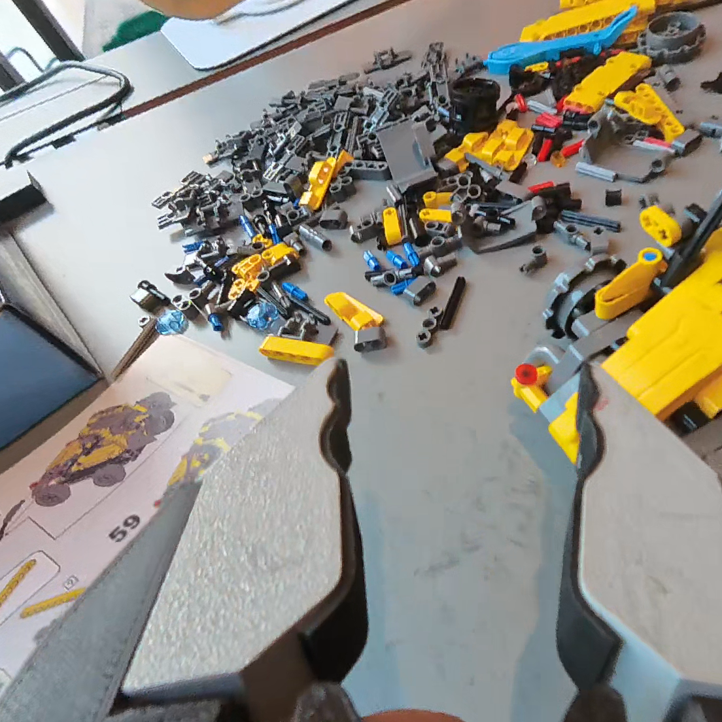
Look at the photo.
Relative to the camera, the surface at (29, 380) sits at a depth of 290 mm.
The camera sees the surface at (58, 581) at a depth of 225 mm.
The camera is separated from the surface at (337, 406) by 113 mm.
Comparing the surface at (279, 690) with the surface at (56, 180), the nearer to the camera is the surface at (279, 690).
